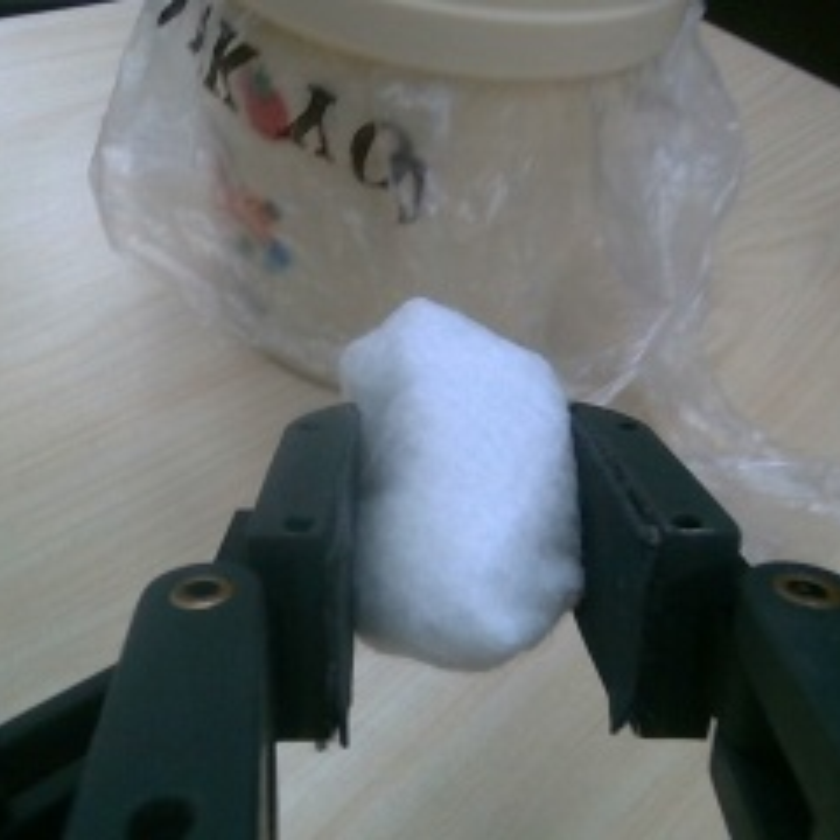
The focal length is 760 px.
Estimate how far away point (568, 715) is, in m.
0.20
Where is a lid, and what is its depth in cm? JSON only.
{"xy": [488, 40], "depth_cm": 16.4}
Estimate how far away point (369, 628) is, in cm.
9.1
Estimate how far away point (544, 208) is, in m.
0.20
